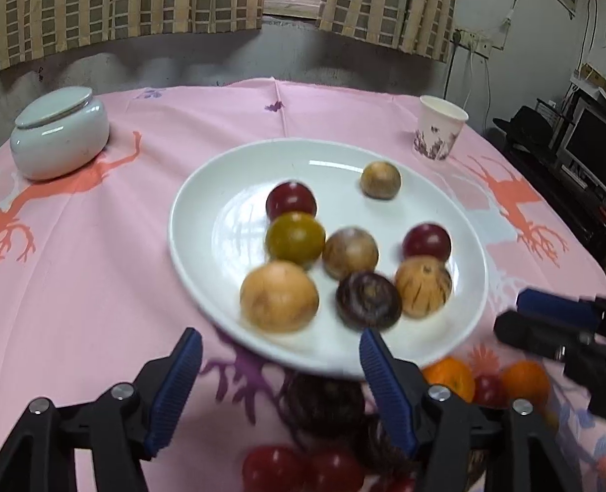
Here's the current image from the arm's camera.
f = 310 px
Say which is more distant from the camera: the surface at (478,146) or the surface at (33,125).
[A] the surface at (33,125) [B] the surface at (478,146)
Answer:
B
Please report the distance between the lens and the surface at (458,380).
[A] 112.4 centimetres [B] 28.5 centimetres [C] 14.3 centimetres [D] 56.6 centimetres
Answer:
C
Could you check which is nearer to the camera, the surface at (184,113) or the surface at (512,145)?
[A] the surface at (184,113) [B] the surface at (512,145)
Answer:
A
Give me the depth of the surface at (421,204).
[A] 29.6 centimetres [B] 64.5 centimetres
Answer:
A
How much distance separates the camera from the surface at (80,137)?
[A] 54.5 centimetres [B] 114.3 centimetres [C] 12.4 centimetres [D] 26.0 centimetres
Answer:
D
